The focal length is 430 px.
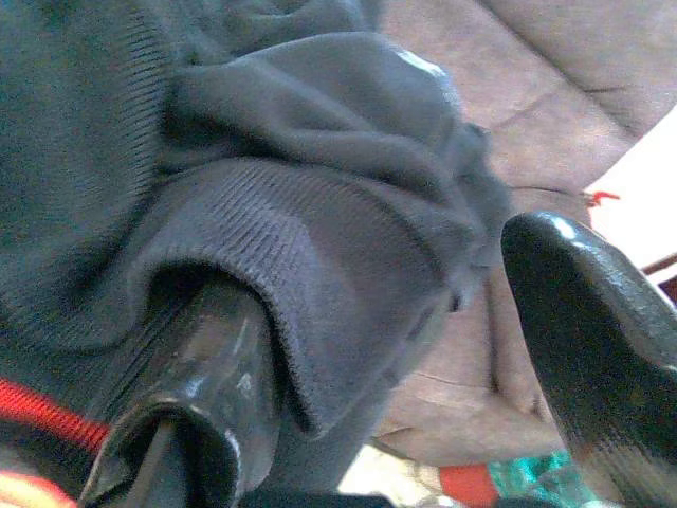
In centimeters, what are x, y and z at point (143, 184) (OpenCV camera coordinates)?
(-3.7, -1.2, 8.0)

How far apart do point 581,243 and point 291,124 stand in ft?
0.20

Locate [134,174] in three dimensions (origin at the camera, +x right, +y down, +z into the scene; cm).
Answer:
(-3.8, -1.4, 7.9)

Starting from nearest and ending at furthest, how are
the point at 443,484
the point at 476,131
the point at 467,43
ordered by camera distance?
the point at 476,131 → the point at 467,43 → the point at 443,484

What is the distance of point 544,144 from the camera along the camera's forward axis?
0.93 m

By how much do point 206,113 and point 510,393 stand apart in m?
0.74

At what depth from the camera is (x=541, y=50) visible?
870mm

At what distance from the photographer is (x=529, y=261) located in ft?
0.26

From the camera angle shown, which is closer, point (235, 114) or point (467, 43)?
point (235, 114)

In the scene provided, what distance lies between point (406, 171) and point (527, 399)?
0.71 meters

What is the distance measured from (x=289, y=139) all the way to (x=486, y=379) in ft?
2.41

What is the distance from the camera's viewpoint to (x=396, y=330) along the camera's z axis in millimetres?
96

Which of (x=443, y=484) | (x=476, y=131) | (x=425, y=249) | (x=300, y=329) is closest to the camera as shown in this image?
(x=300, y=329)

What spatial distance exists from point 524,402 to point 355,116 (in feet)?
2.33

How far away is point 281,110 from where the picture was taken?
9.2cm

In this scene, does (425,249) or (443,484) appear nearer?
(425,249)

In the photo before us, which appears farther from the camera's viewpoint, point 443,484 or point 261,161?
point 443,484

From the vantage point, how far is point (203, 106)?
8.5cm

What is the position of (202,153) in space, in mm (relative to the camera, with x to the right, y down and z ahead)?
(-29, -19, 88)

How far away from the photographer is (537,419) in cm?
71.1

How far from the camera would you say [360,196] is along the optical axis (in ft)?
0.30

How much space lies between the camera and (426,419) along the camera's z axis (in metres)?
0.77

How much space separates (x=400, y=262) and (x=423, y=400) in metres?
0.67
